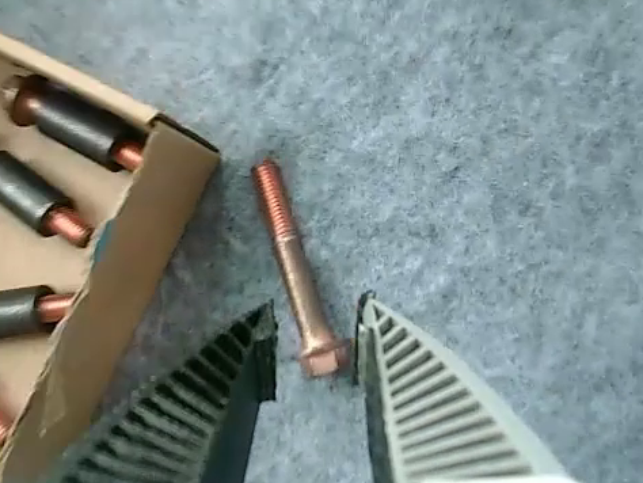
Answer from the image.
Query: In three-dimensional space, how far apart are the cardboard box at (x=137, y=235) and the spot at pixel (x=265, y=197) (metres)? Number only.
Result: 0.046
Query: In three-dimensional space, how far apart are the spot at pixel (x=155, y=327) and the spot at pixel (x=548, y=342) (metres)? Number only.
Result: 0.134
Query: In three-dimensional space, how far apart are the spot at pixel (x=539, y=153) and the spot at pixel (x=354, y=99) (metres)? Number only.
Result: 0.064
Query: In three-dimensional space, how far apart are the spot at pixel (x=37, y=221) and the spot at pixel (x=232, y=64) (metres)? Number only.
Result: 0.091
